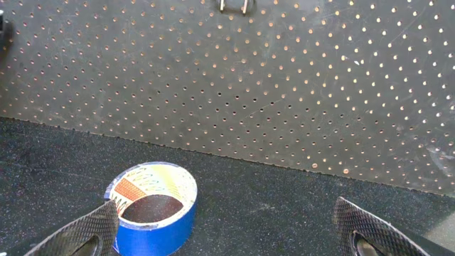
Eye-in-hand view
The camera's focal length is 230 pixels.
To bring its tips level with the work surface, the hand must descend 0.155 m.
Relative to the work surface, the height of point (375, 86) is 0.153 m.
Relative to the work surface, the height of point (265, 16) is 0.213 m.
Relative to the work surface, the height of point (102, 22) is 0.176 m.
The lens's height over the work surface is 0.231 m.
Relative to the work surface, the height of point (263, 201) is 0.000 m.
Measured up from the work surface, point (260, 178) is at 0.000 m.
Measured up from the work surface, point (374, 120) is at 0.106 m.
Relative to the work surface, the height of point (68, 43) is 0.140 m.
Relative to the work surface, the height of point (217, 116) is 0.069 m.
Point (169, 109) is 0.067 m above the work surface.
